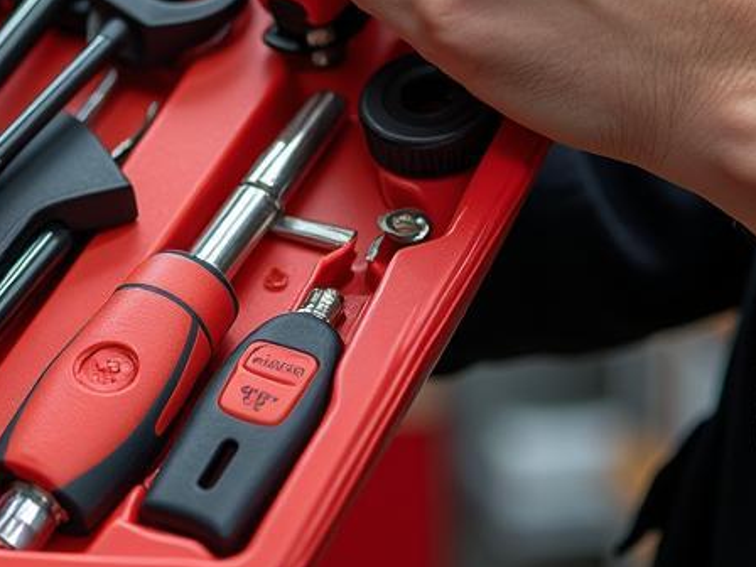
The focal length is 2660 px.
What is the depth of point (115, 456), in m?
0.539
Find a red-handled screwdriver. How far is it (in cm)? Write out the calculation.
Pixel: (139, 358)
Endpoints: (0, 542), (336, 97)
Apparent size = sqrt((336 - 0)**2 + (542 - 97)**2) = 558 px
True size ~ 11.6 cm
Distance from the camera = focal length * true size / apparent size = 2660 * 11.6 / 558 = 55.3 cm
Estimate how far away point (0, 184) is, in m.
0.600
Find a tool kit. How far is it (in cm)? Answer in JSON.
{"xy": [51, 211], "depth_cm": 59.3}
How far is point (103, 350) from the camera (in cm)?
55.4
